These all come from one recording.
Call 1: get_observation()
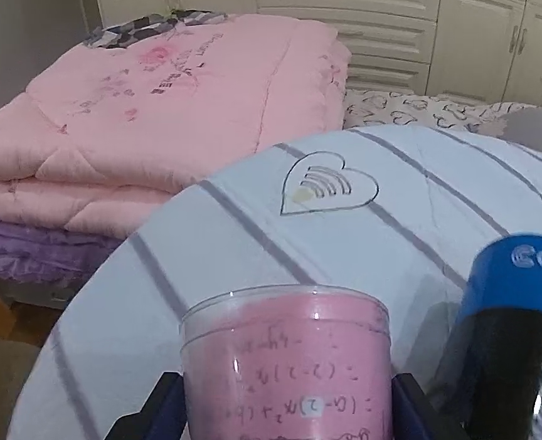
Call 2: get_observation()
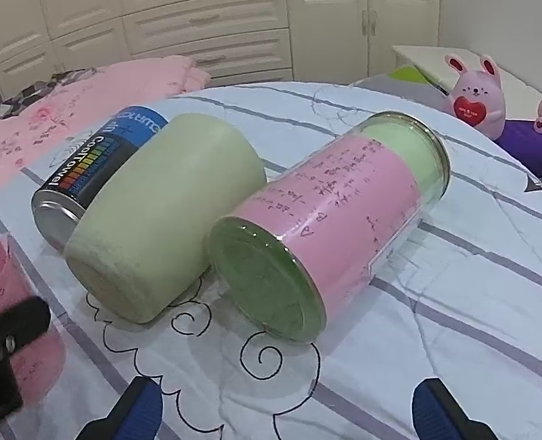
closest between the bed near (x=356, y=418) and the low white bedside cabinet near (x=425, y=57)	The bed
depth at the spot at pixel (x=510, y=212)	23 cm
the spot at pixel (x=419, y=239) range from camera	22 cm
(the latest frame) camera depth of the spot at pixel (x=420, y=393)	10 cm
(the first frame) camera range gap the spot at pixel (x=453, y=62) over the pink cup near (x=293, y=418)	145 cm
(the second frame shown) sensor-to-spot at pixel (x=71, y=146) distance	39 cm
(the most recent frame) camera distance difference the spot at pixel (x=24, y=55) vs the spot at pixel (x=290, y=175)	142 cm
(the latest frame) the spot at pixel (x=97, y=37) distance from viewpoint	163 cm
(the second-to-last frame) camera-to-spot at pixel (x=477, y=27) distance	139 cm
